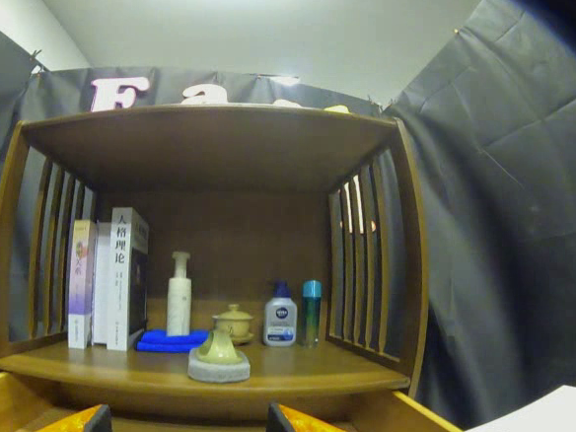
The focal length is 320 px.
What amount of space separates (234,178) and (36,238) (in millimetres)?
389

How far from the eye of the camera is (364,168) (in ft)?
1.89

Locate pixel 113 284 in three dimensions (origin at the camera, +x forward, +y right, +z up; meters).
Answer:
(0.443, -0.271, -0.118)

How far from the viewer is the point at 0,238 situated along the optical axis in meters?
0.28

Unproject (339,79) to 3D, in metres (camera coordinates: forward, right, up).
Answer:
(2.302, 0.476, 1.228)

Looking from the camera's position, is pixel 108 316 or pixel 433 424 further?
pixel 108 316

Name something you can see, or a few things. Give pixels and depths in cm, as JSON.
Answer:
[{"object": "lidded cup", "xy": [234, 322], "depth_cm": 54.8}, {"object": "wooden cabinet", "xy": [9, 241], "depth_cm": 30.1}, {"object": "folded blue cloth", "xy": [169, 340], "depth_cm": 45.1}, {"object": "pump bottle", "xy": [179, 293], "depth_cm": 53.2}]

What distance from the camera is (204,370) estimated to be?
30.7 centimetres

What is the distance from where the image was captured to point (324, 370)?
385 mm

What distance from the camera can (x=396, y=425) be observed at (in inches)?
11.32

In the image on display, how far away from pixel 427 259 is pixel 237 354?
264mm

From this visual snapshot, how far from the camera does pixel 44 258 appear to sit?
1.367ft

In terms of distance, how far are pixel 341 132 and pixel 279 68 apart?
85.55 inches

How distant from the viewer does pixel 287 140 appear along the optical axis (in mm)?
493

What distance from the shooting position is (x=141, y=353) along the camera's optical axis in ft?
1.33

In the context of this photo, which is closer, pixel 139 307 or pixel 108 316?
pixel 108 316

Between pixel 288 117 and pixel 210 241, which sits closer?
pixel 288 117

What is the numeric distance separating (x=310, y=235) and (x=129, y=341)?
0.46m
